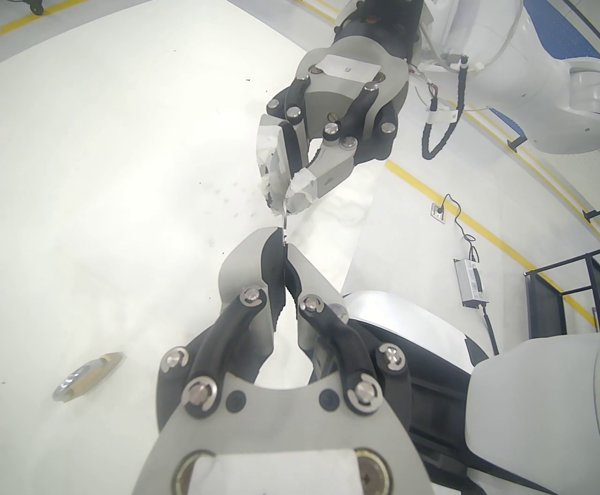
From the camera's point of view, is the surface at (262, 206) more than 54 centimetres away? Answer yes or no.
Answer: no
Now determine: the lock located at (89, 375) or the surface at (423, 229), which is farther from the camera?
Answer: the surface at (423, 229)
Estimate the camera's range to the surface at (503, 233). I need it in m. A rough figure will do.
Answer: about 1.70 metres
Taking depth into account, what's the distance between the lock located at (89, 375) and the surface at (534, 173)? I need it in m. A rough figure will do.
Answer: about 4.02 metres
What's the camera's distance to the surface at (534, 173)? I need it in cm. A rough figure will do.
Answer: about 249 centimetres
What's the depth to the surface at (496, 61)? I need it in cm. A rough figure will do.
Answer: about 18 centimetres
